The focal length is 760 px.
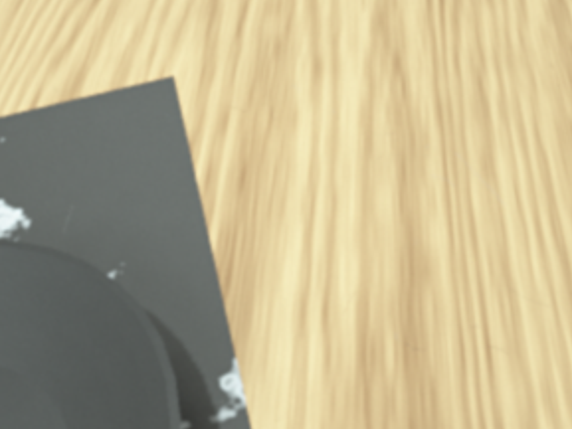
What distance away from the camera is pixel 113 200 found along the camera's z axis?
33.6 centimetres

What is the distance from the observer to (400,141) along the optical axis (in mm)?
335

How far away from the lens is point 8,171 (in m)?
0.36

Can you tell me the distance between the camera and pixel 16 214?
339 millimetres

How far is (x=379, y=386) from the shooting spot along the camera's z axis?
0.26 meters

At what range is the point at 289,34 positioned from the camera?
1.302 ft

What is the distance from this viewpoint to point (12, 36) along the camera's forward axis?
427 millimetres

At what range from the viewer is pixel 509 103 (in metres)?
0.34
